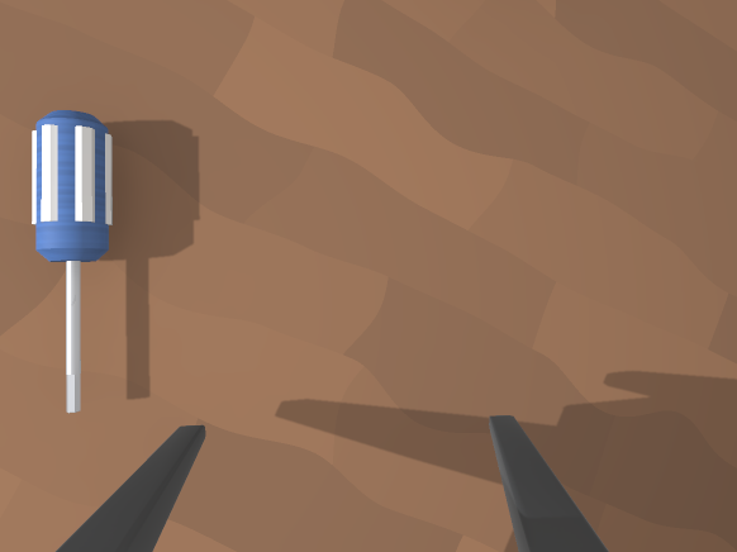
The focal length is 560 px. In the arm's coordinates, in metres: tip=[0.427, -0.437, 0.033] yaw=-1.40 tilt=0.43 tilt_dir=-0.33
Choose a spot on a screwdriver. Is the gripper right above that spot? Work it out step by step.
Screwdriver: pixel (72, 212)
Spot straight below the gripper: (337, 406)
Offset right in the picture: about -0.069 m
Offset up in the picture: about 0.059 m
Picture right, in the arm's axes = (cos(yaw), sin(yaw)) = (cos(-1.40), sin(-1.40)) = (0.170, -0.985)
Picture up, in the arm's axes = (-sin(yaw), cos(yaw)) = (0.985, 0.170)
Move = offset right * picture right + offset up * picture up = -0.069 * (0.170, -0.985) + 0.059 * (0.985, 0.170) = (0.046, 0.078) m
Goal = tip + move = (0.427, -0.437) + (0.046, 0.078) = (0.473, -0.359) m
Distance to move = sqrt(0.046^2 + 0.078^2) = 0.091 m
Lined up (within 0.02 m)? 0.091 >= 0.02, so no
